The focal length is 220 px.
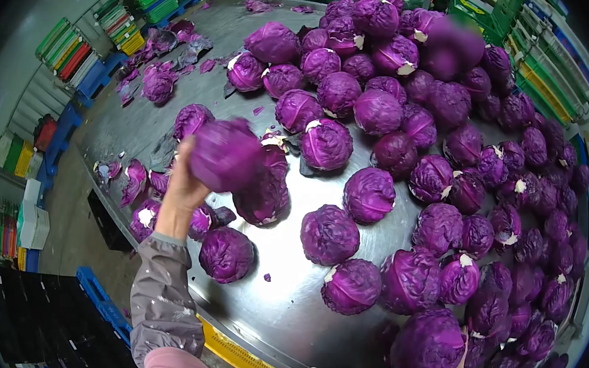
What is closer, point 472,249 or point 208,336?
point 472,249

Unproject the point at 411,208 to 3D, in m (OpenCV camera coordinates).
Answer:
(0.268, 0.053, 0.448)

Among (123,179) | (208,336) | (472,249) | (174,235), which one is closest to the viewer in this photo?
(174,235)

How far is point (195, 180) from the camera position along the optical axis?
1.003 feet

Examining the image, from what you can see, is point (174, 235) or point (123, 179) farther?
point (123, 179)

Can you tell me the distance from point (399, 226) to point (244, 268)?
335 millimetres

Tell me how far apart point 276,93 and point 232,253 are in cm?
38.3

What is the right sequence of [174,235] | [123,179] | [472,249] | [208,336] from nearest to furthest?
[174,235], [472,249], [123,179], [208,336]

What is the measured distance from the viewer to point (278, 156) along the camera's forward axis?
47.0 centimetres

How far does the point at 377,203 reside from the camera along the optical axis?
0.382 meters

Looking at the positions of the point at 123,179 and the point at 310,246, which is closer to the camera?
the point at 310,246

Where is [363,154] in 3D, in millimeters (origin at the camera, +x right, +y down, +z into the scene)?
(163, -71, 498)

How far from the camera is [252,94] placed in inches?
23.05

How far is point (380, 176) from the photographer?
38.4 cm

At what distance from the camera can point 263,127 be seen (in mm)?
543

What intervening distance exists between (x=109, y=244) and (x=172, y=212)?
1663 mm

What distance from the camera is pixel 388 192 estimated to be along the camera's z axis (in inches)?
14.42

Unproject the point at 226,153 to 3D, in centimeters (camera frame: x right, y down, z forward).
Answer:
(-8.3, -3.8, 25.6)

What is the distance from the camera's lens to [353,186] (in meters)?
0.397

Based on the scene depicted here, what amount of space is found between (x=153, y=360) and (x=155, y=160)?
539mm

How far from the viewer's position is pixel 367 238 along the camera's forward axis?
0.436 m

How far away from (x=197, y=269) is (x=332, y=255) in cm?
31.5

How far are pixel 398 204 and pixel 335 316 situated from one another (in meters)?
0.280
